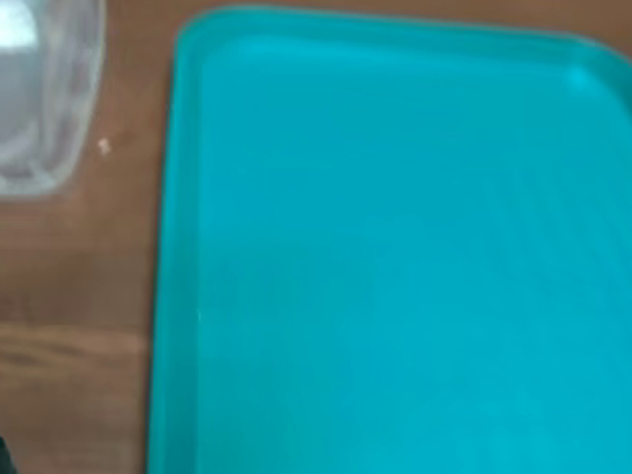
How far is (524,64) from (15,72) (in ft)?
1.024

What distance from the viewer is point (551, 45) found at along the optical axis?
44.1 centimetres

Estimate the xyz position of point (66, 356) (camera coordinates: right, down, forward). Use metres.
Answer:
(-0.097, 0.046, 0.260)

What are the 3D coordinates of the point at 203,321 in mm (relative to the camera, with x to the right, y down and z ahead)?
(-46, 35, 278)

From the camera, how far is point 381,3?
0.476 m

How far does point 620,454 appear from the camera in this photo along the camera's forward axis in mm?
264

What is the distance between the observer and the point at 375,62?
42.0 centimetres

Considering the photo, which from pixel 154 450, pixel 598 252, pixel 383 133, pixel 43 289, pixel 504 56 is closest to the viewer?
pixel 154 450

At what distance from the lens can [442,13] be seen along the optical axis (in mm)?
479

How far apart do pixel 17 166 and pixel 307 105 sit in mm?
157

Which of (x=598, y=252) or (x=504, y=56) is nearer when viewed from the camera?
(x=598, y=252)

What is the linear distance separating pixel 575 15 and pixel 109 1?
1.136 feet

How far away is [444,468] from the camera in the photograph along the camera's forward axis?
0.822ft

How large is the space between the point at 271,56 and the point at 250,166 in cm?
10.0

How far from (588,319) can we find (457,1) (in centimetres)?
28.7

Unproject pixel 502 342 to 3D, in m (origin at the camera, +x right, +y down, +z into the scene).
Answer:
(0.083, 0.047, 0.293)

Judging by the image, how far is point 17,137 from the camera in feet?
1.050

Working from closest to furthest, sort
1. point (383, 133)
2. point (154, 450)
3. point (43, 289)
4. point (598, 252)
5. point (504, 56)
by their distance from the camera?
point (154, 450) → point (43, 289) → point (598, 252) → point (383, 133) → point (504, 56)

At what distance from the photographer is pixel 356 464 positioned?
0.811ft

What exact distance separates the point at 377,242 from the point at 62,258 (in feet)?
0.469

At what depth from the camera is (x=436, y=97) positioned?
1.334 feet

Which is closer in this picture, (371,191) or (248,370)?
(248,370)

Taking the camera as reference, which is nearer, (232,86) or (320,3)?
(232,86)
